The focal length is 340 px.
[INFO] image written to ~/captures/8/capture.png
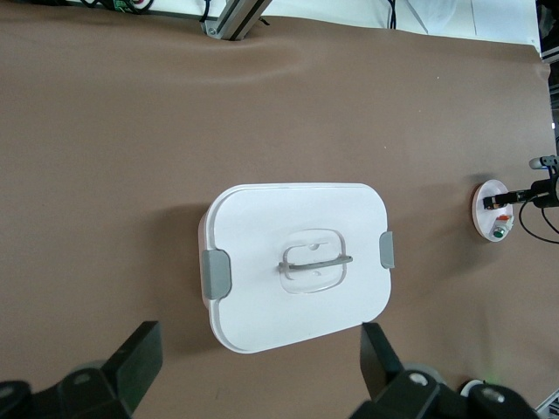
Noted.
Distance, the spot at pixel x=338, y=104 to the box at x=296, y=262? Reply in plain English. Approximately 407 millimetres.
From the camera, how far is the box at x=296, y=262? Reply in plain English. The camera is 506 millimetres from the box at x=296, y=262.
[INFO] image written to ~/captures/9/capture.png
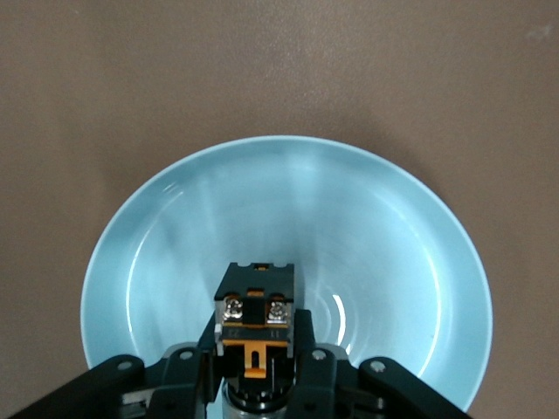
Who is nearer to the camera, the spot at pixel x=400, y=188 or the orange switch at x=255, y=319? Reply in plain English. The orange switch at x=255, y=319 sits closer.
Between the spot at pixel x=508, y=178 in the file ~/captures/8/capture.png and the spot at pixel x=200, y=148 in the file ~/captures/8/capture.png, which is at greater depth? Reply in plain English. The spot at pixel x=508, y=178 in the file ~/captures/8/capture.png lies farther out.
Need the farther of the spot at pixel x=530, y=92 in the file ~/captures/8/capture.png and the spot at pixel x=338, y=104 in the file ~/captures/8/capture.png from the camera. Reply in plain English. Farther: the spot at pixel x=530, y=92 in the file ~/captures/8/capture.png
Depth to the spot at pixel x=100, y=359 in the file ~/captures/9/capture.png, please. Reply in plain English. Roughly 162 millimetres.
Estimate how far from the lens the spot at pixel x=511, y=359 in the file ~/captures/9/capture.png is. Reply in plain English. Its depth is about 179 millimetres.
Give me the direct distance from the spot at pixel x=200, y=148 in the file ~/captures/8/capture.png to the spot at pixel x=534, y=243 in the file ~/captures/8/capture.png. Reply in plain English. Approximately 1124 millimetres.
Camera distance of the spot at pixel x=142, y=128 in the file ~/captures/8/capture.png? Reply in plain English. Roughly 556 millimetres.
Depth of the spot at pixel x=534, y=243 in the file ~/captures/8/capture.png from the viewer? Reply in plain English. That's 1110 millimetres.
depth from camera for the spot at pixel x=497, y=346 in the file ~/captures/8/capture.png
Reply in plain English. I'd estimate 994 millimetres.
